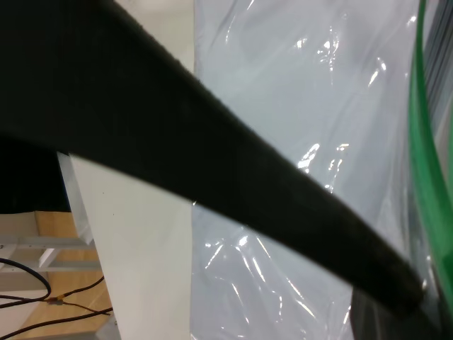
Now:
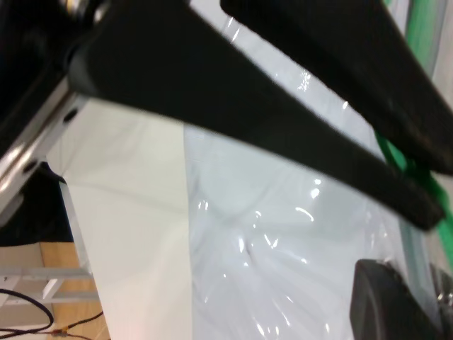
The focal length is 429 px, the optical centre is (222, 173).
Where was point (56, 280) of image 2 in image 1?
[52, 250]
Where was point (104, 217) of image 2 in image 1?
[109, 191]
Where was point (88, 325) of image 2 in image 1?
[83, 294]
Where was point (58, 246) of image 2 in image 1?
[54, 215]
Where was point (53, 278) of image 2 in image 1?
[49, 248]
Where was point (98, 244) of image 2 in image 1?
[102, 220]
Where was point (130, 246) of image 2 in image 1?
[137, 223]
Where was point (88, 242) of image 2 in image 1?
[91, 217]
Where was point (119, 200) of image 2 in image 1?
[126, 175]
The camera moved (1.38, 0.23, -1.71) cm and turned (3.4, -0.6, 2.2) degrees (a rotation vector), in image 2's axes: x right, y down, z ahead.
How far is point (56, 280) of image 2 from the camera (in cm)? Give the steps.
Same point in image 1: (52, 250)
Lens distortion: small
With the camera's turn undone = (52, 250) rotated by (-3.4, 0.6, -2.2) degrees = (59, 283)
Parallax in x = 59 - 56 = 3 px, too small to triangulate
Estimated depth: about 114.7 cm
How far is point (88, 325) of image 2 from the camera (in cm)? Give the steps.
Same point in image 1: (83, 294)
Lens distortion: small
With the camera's turn undone = (83, 294) rotated by (-3.4, 0.6, -2.2) degrees = (91, 327)
Parallax in x = 91 - 88 = 3 px, too small to triangulate
Estimated depth: about 145.3 cm
